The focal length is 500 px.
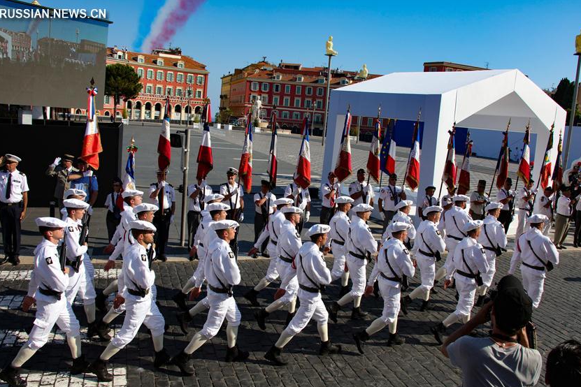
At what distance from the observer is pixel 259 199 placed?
11.6 metres

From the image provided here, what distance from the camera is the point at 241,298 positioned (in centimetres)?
900

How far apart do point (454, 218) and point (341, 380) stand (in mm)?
5326

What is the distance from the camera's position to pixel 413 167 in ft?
45.5

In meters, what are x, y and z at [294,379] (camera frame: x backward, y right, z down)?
(-6.32, 0.05, 2.36)

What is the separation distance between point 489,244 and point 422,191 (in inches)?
178

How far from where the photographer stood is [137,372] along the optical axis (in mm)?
6212

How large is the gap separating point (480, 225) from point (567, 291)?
425cm

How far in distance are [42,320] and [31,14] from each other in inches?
595

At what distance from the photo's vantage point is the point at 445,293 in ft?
33.7

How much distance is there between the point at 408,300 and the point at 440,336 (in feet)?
3.90

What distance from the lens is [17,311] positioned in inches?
304

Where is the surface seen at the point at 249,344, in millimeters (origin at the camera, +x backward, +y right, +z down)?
(-7259, -590, 2202)

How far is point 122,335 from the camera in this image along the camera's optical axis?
5.87 meters

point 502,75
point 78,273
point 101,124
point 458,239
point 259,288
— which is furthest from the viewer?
point 101,124

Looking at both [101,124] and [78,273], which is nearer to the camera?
[78,273]

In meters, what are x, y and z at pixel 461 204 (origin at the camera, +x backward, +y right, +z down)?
(-10.74, 3.67, 0.23)

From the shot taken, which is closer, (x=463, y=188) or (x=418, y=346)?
(x=418, y=346)

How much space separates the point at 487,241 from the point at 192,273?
5892 millimetres

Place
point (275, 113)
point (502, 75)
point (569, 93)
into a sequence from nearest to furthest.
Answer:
point (275, 113), point (502, 75), point (569, 93)

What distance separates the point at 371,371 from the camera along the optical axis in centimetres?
668

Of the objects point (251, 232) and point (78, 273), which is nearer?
point (78, 273)

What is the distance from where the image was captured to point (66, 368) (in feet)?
20.3
